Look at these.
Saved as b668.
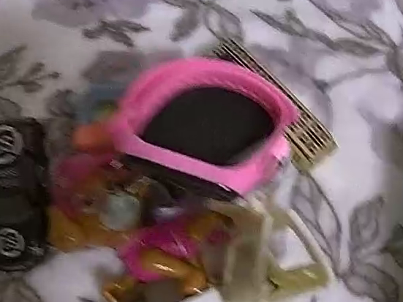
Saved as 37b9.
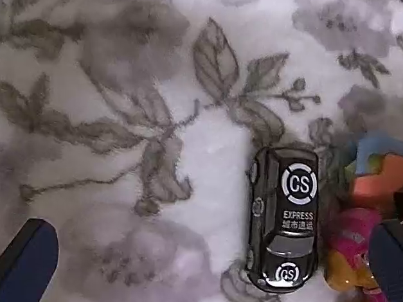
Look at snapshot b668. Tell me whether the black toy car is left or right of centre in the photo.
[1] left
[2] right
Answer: 1
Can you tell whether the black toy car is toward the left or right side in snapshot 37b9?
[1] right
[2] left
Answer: 1
